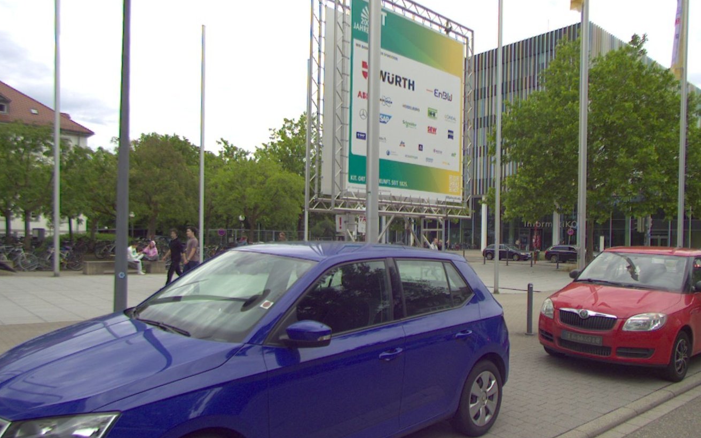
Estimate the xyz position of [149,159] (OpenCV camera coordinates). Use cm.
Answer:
(-956, -272, 2541)

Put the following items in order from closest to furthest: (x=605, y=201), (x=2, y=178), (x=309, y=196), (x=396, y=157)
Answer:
(x=309, y=196), (x=396, y=157), (x=2, y=178), (x=605, y=201)

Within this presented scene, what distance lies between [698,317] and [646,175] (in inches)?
756

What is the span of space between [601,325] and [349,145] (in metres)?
4.32

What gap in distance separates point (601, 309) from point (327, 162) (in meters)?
4.69

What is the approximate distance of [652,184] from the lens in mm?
23070

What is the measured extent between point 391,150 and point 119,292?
216 inches

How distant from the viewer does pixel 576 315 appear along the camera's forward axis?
6.19 meters

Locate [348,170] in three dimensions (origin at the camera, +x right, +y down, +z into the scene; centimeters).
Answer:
(-2, -71, 827)

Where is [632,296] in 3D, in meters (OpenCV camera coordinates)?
(3.27, 0.87, 6.11)

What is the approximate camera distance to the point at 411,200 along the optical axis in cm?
1017

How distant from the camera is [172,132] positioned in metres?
69.1

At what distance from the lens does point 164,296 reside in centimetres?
371

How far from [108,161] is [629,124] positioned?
938 inches

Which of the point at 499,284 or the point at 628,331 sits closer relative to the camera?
the point at 628,331

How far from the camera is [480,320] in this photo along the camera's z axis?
384 inches

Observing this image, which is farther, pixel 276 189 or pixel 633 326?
pixel 276 189

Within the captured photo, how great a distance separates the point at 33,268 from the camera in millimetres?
20615

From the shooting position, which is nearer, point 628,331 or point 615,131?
point 628,331

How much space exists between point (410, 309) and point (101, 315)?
92.4 inches

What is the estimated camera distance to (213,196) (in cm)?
3158

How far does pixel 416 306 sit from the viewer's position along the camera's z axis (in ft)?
14.1

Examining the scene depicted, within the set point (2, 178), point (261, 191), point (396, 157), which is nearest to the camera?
point (396, 157)
